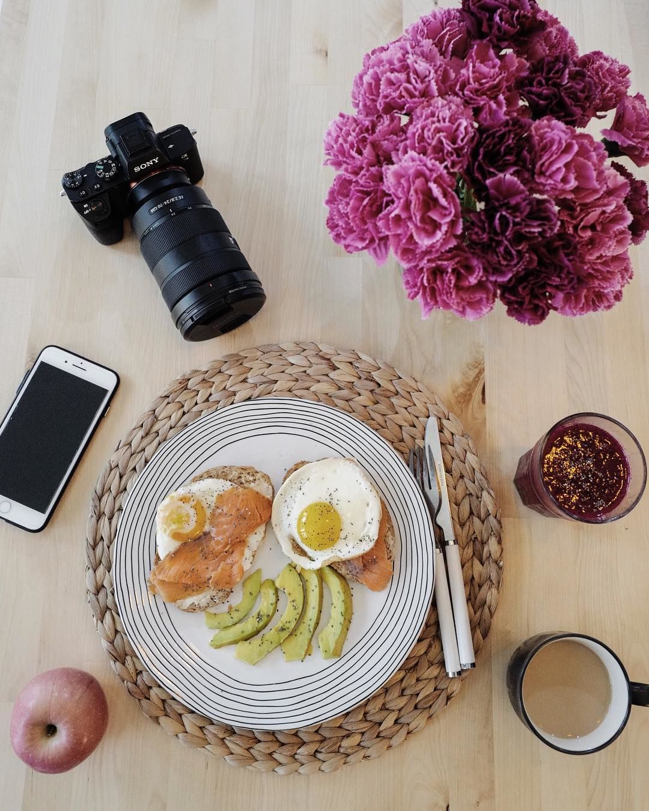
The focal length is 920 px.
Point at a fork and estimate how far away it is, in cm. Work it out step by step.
Pixel: (440, 568)
Endpoints: (419, 447), (455, 674)
Apparent size = √((455 − 419)² + (674 − 447)²) = 230 px
True size ≈ 18.9 cm
Depth = focal length × true size ÷ apparent size = 920 × 18.9 ÷ 230 = 75.6 cm
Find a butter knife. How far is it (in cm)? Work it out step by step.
Pixel: (451, 549)
Endpoints: (431, 416), (468, 669)
Apparent size = √((468 − 431)² + (669 − 416)²) = 256 px
True size ≈ 21.1 cm
Depth = focal length × true size ÷ apparent size = 920 × 21.1 ÷ 256 = 75.8 cm
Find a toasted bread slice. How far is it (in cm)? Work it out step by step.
Pixel: (255, 539)
Endpoints: (204, 609), (250, 468)
Apparent size = √((250 − 204)² + (609 − 468)²) = 148 px
True size ≈ 12.3 cm
Depth = focal length × true size ÷ apparent size = 920 × 12.3 ÷ 148 = 76.5 cm
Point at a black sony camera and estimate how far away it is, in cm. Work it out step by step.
Pixel: (168, 224)
Endpoints: (104, 131), (238, 325)
Apparent size = √((238 − 104)² + (325 − 131)²) = 236 px
True size ≈ 20.3 cm
Depth = focal length × true size ÷ apparent size = 920 × 20.3 ÷ 236 = 79.1 cm
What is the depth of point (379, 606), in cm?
74.9
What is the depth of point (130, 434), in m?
0.804
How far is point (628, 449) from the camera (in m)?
0.761
